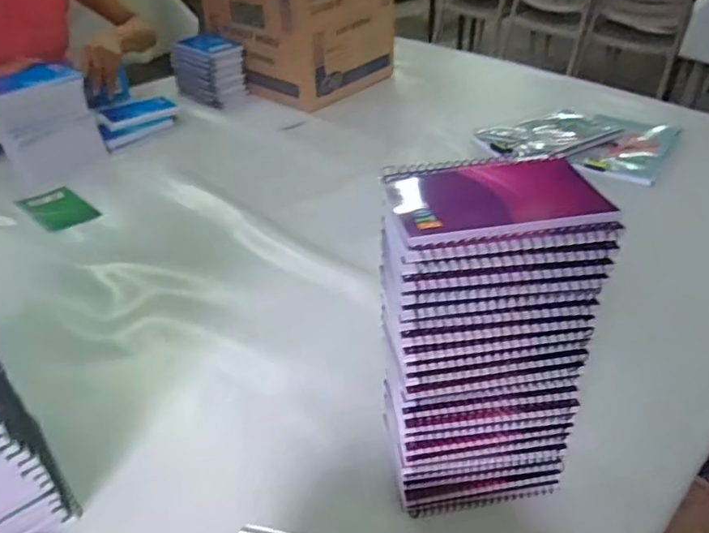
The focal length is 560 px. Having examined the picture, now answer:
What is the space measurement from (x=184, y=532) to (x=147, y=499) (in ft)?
0.153

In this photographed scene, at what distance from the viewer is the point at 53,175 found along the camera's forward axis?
3.092 feet

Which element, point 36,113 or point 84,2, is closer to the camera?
point 36,113

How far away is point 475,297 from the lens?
1.095 feet

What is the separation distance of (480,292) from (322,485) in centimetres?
24.8

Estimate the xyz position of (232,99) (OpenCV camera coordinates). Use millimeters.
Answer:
(-251, -342, 1163)

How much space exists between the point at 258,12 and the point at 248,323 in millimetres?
703

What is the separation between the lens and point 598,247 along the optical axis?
32.2 centimetres

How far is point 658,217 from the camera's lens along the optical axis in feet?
2.711

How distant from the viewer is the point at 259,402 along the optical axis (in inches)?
22.09

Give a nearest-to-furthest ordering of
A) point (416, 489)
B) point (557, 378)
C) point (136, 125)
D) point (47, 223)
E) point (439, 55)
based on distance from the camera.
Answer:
1. point (557, 378)
2. point (416, 489)
3. point (47, 223)
4. point (136, 125)
5. point (439, 55)

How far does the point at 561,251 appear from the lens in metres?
0.322

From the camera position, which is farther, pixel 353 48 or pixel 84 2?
pixel 84 2

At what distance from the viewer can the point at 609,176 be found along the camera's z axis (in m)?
0.866

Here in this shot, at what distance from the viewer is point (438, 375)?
0.370 m

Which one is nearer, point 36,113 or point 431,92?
point 36,113

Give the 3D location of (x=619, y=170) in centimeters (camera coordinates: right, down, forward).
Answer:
(41.4, -14.9, 86.6)

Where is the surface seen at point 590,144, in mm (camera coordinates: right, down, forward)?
(397, -205, 936)

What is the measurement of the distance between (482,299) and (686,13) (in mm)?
2696

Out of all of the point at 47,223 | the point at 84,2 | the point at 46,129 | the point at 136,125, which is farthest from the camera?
the point at 84,2

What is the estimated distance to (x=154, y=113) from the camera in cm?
110.0

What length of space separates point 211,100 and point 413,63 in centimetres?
57.5

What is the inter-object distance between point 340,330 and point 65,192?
0.559 m
